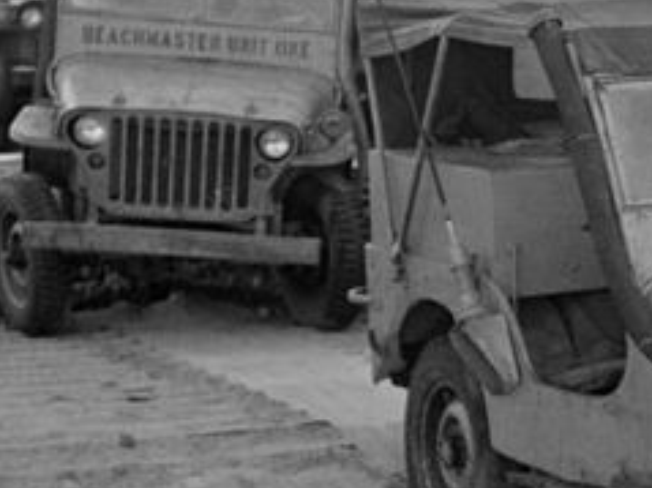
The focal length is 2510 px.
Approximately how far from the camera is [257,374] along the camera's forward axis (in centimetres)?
1156

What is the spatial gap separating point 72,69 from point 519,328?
6135 mm

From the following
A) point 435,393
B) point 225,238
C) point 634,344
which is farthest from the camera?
point 225,238

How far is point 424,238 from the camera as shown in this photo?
26.6 ft

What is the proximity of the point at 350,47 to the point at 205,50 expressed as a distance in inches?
31.8

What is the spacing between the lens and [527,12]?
7.53 metres

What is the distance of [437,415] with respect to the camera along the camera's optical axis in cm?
818

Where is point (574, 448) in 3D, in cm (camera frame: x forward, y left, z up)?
(717, -71, -59)

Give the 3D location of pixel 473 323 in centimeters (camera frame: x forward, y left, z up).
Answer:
(765, -45, -24)

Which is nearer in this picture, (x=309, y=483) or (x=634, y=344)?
(x=634, y=344)

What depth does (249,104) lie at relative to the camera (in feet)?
42.3

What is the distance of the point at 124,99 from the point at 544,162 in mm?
5622

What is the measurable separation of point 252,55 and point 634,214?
6.76 meters

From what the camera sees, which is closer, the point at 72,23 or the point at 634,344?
the point at 634,344

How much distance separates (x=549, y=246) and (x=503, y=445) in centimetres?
62

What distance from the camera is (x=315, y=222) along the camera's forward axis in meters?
13.1

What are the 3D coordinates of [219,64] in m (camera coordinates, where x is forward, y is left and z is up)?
(13.41, 0.56, 0.95)

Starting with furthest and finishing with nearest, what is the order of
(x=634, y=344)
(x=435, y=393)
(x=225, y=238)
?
(x=225, y=238), (x=435, y=393), (x=634, y=344)

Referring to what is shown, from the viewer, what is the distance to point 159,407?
10591 mm

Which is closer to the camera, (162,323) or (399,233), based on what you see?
(399,233)

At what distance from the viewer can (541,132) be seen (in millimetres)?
8504

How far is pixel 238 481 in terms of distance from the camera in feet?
29.3

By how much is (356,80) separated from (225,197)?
125 centimetres
